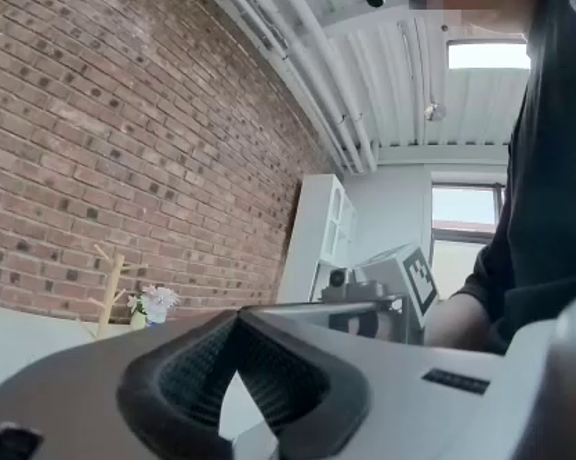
Point to the mug tree. Don't guess: give 'missing' if it isn't shown. column 115, row 285
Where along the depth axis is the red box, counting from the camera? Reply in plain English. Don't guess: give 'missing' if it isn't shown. missing
